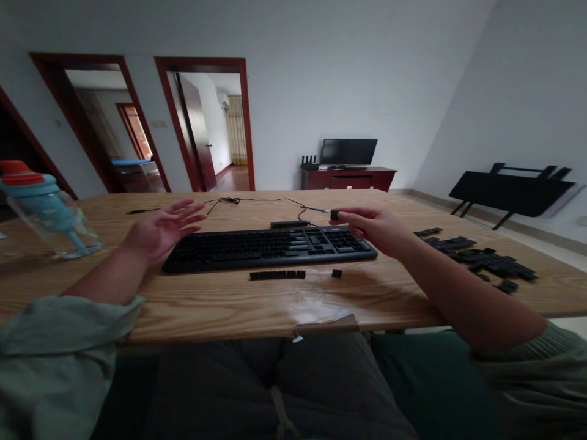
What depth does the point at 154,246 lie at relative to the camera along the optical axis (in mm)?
286

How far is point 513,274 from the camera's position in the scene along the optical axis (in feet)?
1.264

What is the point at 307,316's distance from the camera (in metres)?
0.270

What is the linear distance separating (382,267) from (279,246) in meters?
0.205

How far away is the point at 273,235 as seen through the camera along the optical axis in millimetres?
445

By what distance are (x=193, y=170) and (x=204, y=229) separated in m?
2.486

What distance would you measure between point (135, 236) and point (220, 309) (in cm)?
18.9

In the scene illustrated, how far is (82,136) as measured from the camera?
1.918 meters

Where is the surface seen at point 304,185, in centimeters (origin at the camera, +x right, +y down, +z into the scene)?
(13.7, -63.4, 263.4)

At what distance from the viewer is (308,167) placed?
2.471m

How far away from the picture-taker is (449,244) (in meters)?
0.469

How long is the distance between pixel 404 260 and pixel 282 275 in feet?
0.634

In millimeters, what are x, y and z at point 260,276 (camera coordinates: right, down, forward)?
(-61, 131, 333)

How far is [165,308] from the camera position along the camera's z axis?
10.33 inches

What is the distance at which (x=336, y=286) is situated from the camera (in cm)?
32.9

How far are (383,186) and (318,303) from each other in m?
2.658

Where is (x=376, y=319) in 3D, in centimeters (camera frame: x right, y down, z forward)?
(11.3, 18.0, 27.6)

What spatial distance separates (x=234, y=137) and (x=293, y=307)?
20.921ft
